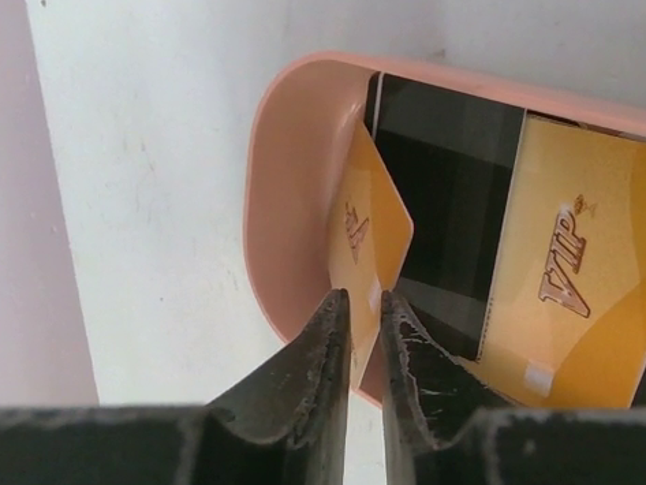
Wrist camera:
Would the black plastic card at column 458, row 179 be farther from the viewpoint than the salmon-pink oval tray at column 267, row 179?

Nope.

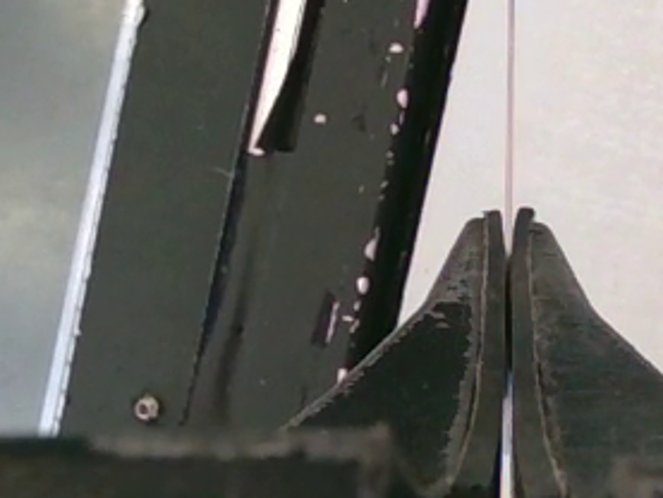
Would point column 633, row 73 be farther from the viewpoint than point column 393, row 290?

Nope.

